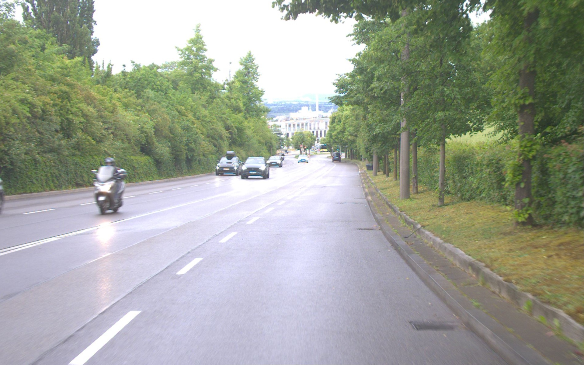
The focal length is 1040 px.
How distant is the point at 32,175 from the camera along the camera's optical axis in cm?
4112

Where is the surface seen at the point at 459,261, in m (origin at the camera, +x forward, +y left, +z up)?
(14.41, -2.34, -1.13)

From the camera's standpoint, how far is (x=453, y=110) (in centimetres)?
2490

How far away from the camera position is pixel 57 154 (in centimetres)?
4526

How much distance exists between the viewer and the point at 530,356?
7.70m

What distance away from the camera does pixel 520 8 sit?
653 inches

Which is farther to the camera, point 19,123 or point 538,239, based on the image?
point 19,123

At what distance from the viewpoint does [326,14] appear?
16931 millimetres

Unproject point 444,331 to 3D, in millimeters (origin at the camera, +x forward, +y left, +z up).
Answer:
(9825, -1453, -1425)

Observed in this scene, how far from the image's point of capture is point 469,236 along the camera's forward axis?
16.1m

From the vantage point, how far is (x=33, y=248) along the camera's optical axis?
1815 centimetres

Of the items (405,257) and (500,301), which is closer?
(500,301)

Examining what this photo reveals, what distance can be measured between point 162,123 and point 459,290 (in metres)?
59.2

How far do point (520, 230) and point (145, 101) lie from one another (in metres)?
59.5

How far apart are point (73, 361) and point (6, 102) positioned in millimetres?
33133

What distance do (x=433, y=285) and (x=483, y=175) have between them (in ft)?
37.1

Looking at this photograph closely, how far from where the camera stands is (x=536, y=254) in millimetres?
12762

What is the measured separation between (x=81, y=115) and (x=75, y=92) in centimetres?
141

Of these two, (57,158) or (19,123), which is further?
(57,158)

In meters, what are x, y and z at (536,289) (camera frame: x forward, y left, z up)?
(9.90, -2.34, -1.04)

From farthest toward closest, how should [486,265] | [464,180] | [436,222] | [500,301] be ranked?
[464,180] > [436,222] > [486,265] > [500,301]

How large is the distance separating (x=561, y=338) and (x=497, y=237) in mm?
7463

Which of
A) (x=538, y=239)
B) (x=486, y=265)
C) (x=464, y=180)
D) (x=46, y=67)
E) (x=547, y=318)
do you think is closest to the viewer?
(x=547, y=318)
